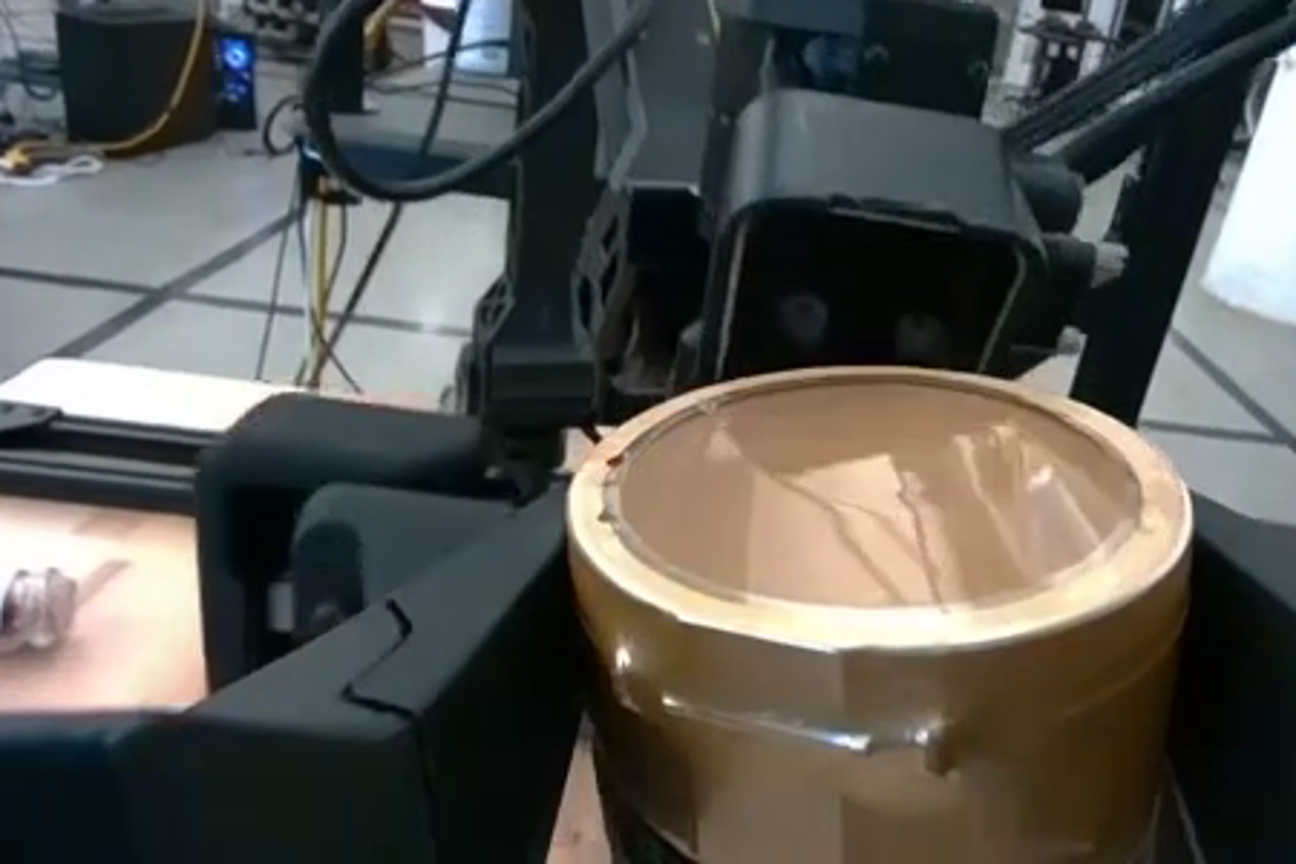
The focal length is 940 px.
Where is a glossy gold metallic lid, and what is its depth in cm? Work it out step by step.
Pixel: (879, 519)
Edges: (580, 614), (1188, 614)
Span in pixels = 1188 - 580 = 608 px
Actual span ≈ 5.2 cm
Depth = focal length * actual span / span in pixels = 940 * 5.2 / 608 = 8.0 cm
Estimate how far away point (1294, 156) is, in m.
3.774
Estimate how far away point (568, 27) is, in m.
0.446
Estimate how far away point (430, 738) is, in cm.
6.2
